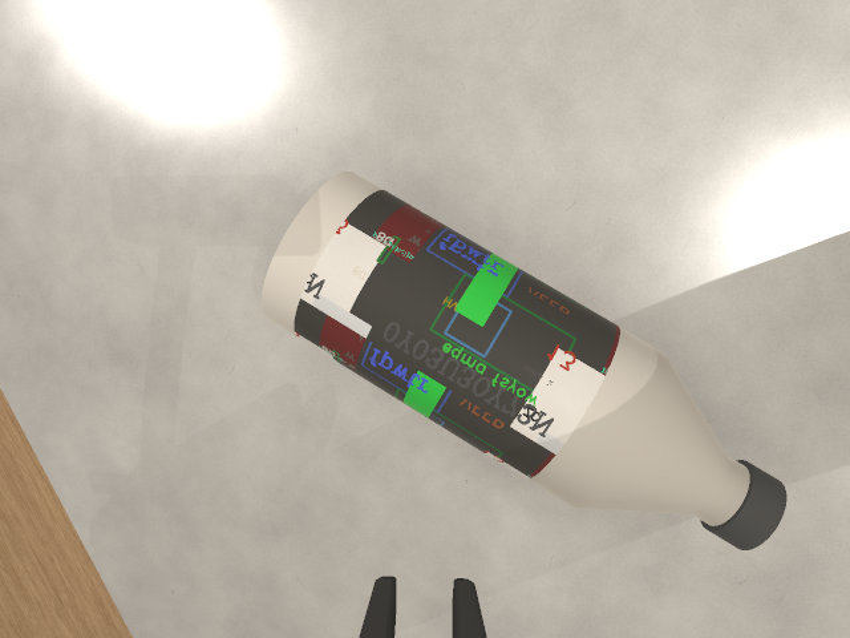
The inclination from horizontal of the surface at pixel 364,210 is 51°.
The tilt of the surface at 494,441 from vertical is 53°.
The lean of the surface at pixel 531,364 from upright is 71°.
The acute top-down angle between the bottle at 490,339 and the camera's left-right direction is 29°.
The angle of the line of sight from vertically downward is 15°.
